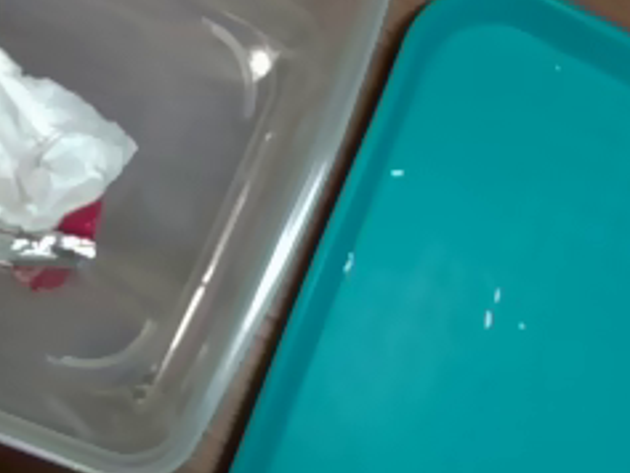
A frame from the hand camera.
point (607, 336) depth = 38.2 centimeters
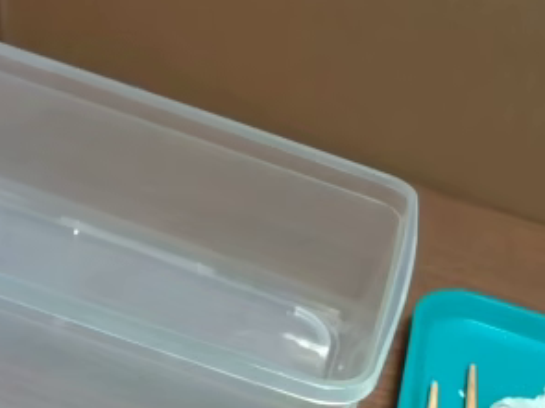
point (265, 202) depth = 37.2 centimeters
